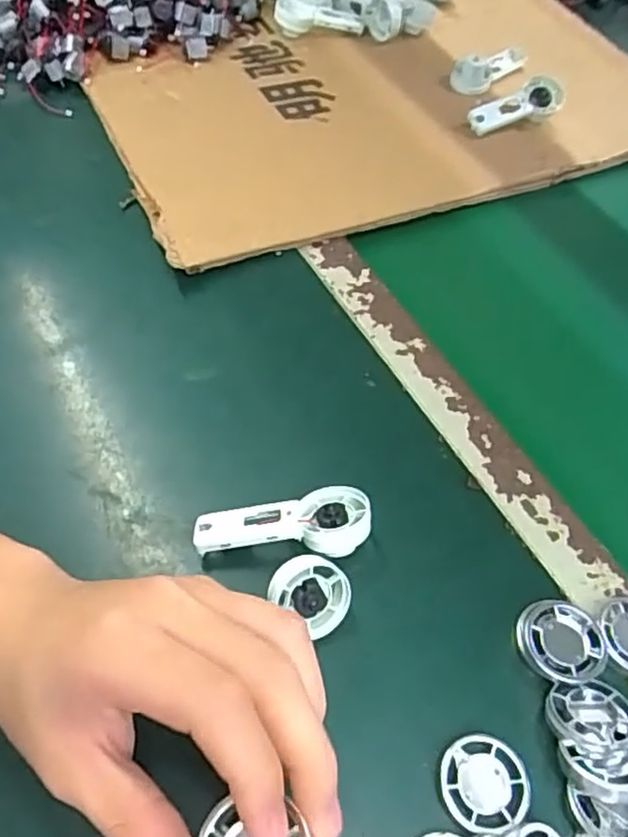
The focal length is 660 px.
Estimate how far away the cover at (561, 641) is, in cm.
33.3
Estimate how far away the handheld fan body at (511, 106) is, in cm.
61.5
